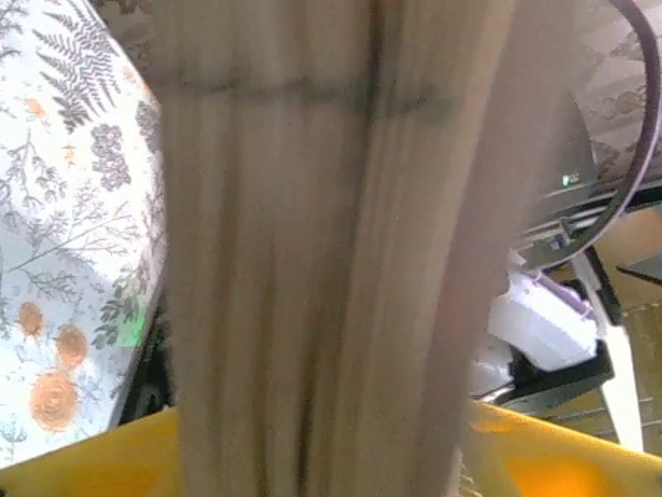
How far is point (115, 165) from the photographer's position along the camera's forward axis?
0.510 meters

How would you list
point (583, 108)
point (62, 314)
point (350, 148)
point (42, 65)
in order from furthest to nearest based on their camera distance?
point (583, 108) → point (42, 65) → point (62, 314) → point (350, 148)

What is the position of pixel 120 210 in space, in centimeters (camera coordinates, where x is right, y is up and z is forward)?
(-18.6, 3.4, 50.1)

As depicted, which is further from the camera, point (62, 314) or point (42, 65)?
point (42, 65)

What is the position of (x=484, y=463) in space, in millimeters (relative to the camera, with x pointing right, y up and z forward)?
(18, -26, 71)

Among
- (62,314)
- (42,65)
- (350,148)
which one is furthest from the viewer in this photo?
(42,65)

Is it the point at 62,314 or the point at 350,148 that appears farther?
the point at 62,314

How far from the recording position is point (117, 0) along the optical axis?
23.53 inches

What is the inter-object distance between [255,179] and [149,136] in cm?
56.5

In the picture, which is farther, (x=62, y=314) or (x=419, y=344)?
(x=62, y=314)

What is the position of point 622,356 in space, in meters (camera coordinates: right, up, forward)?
(0.315, -0.116, 0.629)

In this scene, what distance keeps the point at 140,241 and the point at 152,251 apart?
0.017 metres

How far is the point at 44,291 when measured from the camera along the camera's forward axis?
396 mm

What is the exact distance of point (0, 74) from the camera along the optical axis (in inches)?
16.06

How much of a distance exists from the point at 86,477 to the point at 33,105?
1.420ft

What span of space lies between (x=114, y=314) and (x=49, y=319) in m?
0.067

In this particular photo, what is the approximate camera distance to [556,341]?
18.88 inches

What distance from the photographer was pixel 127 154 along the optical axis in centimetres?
53.2

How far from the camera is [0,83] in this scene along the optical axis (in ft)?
1.332

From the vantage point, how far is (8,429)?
13.51 inches

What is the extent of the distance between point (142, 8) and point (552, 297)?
1.655 feet

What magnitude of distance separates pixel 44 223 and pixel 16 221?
0.024 meters

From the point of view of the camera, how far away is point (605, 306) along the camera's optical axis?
62.0 cm
